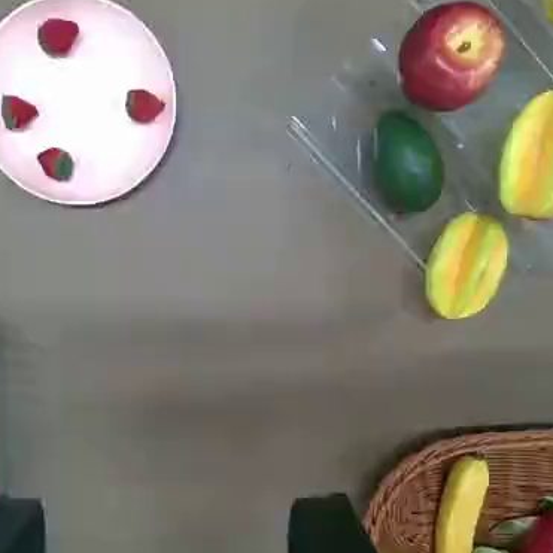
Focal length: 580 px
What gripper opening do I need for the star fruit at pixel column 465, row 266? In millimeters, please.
About 71mm
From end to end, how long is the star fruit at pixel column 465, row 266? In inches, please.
About 4.1in
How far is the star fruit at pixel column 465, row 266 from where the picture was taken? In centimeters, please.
About 53.8cm
